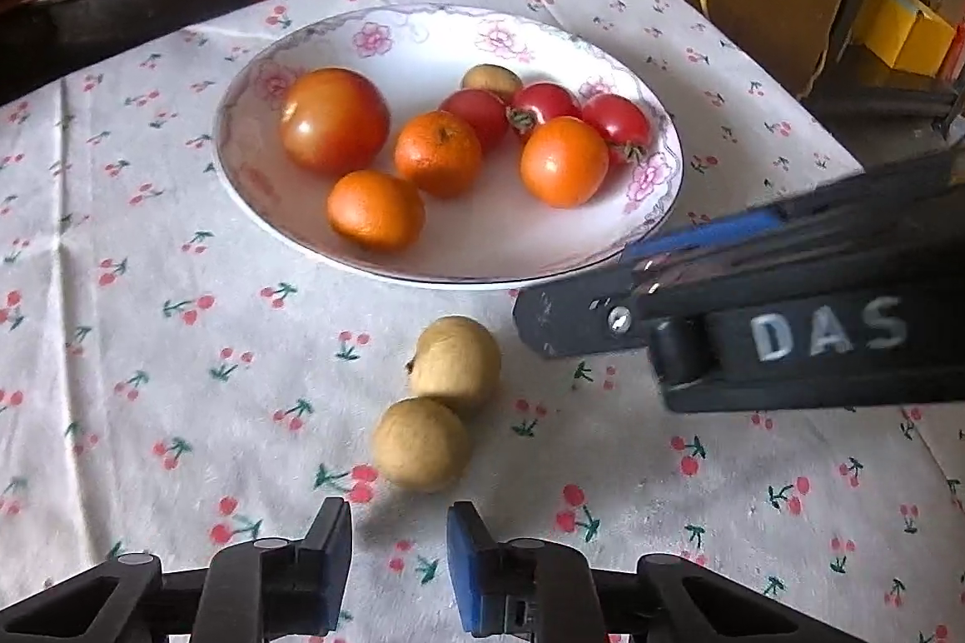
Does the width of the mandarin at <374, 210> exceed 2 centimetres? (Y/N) Y
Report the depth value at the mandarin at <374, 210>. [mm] about 193 millimetres
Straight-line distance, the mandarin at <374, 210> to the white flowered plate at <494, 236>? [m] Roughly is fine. about 0.05 metres
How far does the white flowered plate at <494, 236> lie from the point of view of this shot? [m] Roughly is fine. about 0.22 metres
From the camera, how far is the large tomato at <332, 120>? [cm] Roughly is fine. about 21 centimetres
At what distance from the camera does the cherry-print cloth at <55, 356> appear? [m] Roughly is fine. about 0.20 metres
